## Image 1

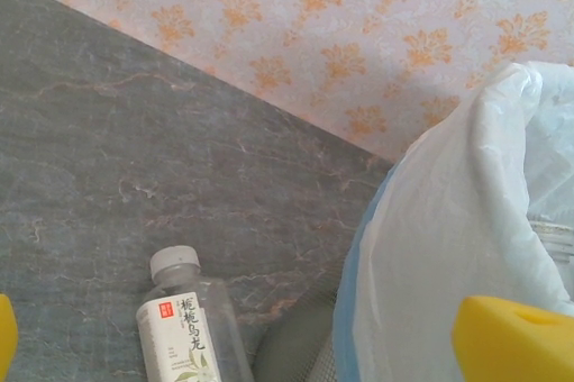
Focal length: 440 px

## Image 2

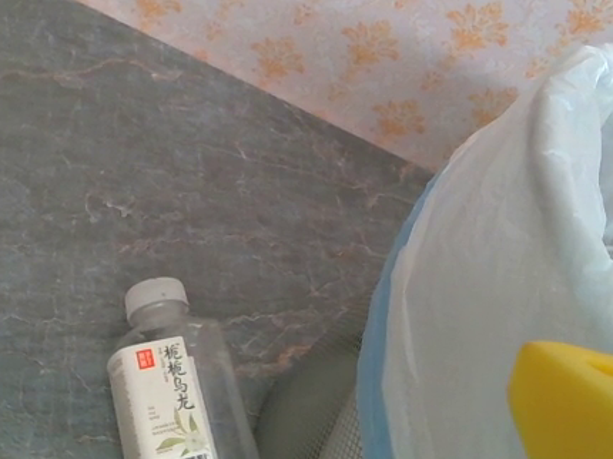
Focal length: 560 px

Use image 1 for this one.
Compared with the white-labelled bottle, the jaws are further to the right in the image.
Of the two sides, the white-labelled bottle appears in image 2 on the left.
